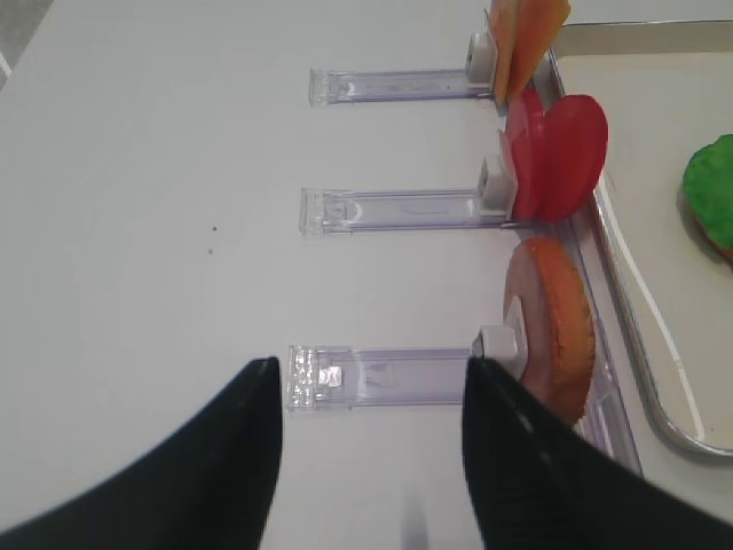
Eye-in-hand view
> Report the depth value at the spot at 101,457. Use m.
The spot at 101,457 sits about 0.311 m away.
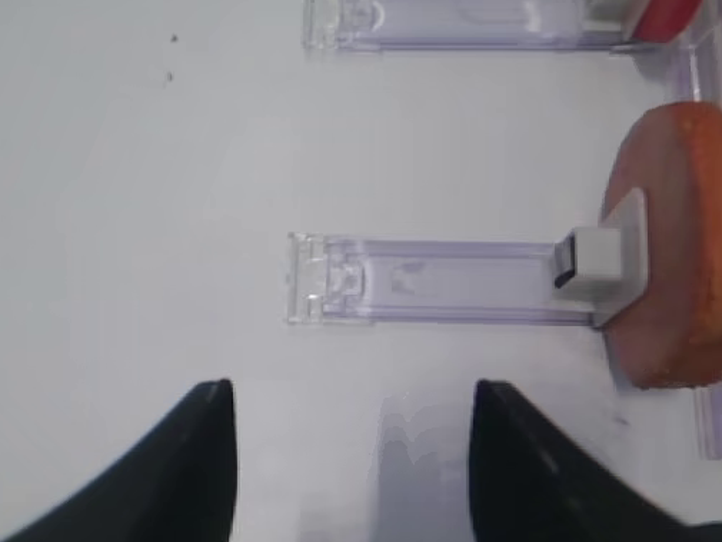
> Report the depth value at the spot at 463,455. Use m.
The spot at 463,455 sits about 0.277 m away.
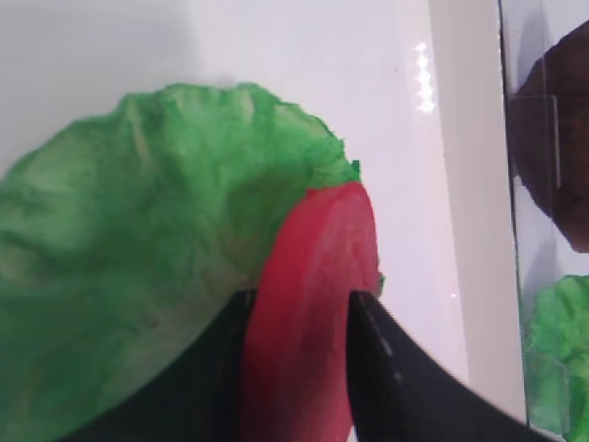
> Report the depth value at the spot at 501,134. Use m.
The spot at 501,134 sits about 0.176 m away.
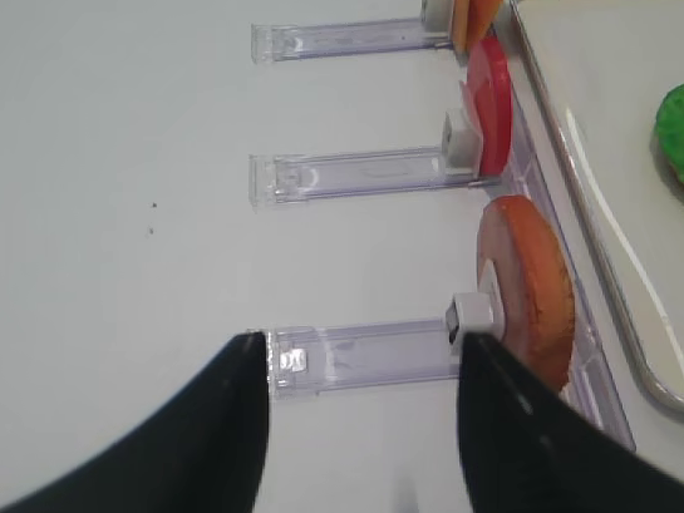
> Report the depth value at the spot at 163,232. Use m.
The spot at 163,232 sits about 0.386 m away.
